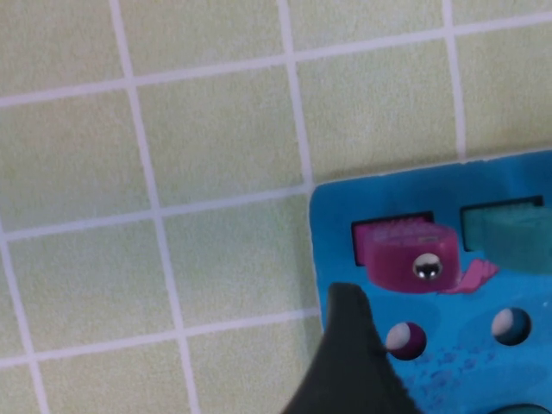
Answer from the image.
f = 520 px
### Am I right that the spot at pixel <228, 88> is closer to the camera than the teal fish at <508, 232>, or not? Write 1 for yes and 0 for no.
0

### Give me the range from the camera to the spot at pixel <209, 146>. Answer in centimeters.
16.1 cm

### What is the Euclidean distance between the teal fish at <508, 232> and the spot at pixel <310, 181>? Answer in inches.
2.3 in

